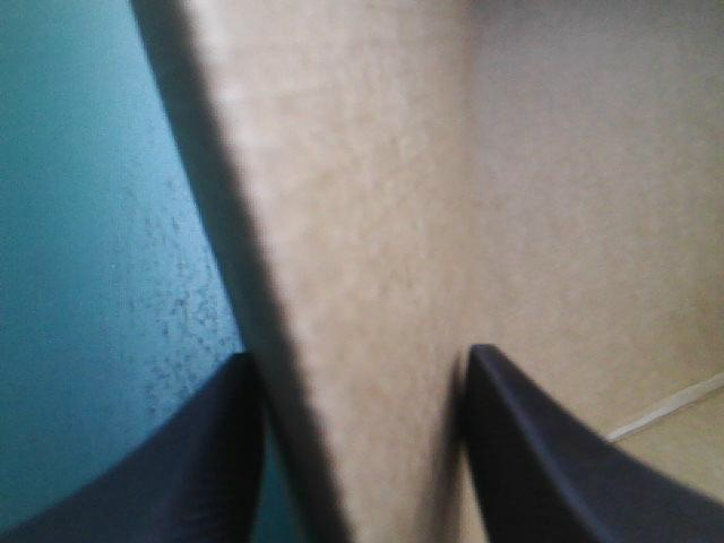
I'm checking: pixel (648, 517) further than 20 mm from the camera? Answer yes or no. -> yes
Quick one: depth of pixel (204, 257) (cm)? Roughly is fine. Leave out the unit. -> 36
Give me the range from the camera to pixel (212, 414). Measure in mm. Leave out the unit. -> 90
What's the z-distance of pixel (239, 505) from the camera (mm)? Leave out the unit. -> 97
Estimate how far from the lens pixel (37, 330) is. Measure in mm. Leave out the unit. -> 317
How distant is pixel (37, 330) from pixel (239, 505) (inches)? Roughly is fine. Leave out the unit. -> 11
